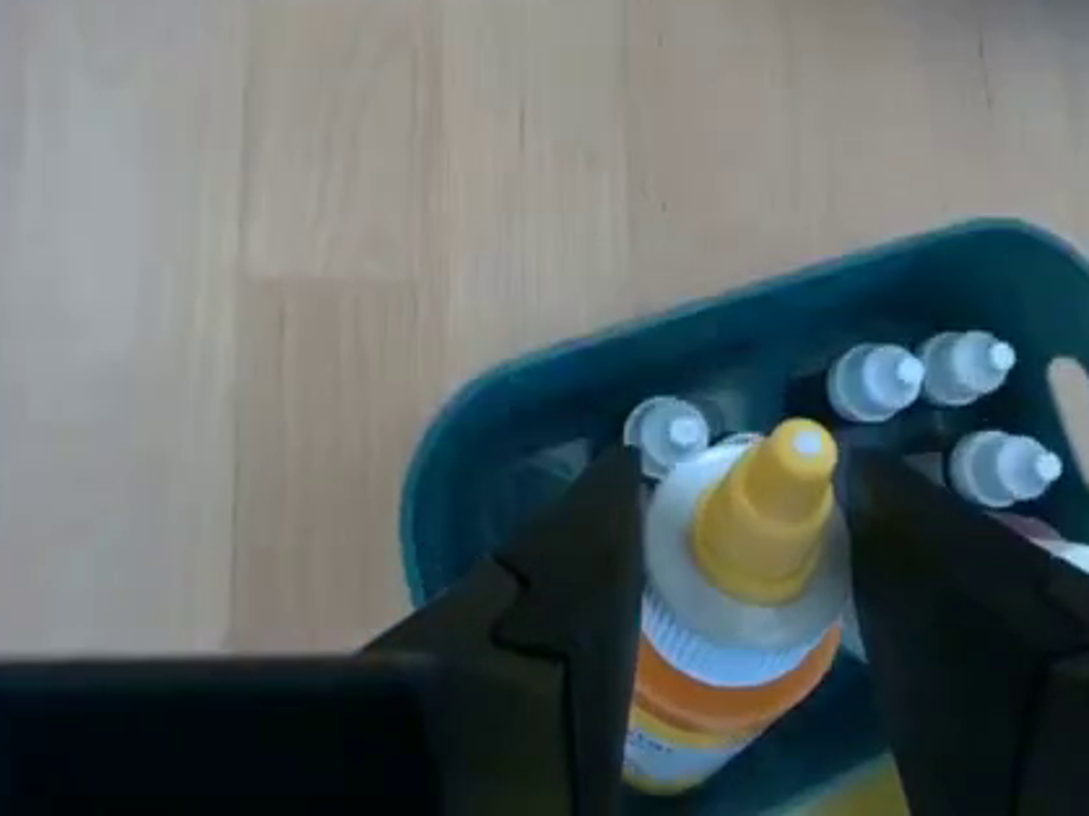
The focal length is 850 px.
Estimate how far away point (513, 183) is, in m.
0.218
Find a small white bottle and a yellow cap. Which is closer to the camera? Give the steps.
Small white bottle: at (968, 359), depth ≈ 19.4 cm
Yellow cap: at (765, 508), depth ≈ 9.0 cm
Comparison: 9.0 < 19.4
Closer to the camera: yellow cap
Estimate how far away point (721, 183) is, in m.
0.232
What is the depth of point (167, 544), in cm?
18.6
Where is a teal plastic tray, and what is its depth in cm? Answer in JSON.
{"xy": [983, 274], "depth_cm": 19.4}
